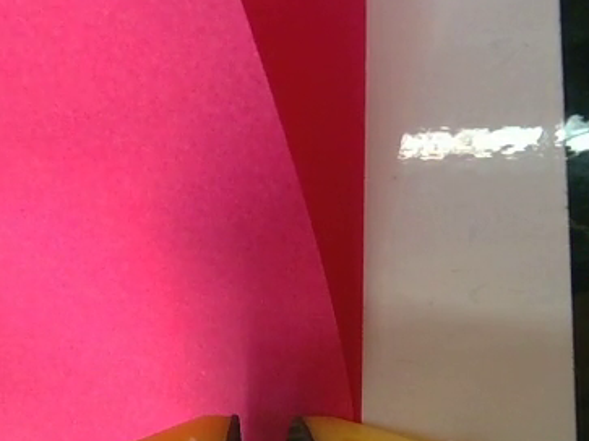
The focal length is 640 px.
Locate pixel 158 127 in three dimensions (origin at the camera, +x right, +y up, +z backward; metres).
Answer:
(-0.019, 0.013, -0.087)

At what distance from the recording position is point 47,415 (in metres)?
0.117

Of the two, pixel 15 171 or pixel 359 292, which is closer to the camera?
pixel 359 292

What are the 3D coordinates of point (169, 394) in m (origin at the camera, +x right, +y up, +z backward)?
(-0.020, -0.027, -0.100)

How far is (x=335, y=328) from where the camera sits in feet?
0.272

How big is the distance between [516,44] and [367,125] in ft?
0.062

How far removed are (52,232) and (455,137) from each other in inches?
2.61

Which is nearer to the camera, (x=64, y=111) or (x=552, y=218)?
(x=552, y=218)

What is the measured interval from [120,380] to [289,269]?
0.133ft

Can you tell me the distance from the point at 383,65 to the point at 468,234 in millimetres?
22

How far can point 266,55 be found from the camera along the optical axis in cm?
7.8

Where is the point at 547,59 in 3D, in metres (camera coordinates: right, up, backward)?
(0.026, 0.016, -0.066)

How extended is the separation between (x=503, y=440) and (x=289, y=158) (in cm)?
4.2

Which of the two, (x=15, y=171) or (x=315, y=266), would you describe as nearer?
(x=315, y=266)

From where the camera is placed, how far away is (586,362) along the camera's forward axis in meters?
0.071

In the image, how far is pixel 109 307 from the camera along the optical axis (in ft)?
0.333

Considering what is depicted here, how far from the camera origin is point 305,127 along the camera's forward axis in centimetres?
7.8

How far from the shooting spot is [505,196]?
0.233ft

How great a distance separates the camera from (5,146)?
0.101 meters

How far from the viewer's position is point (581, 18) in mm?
64

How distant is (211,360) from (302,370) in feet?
0.049
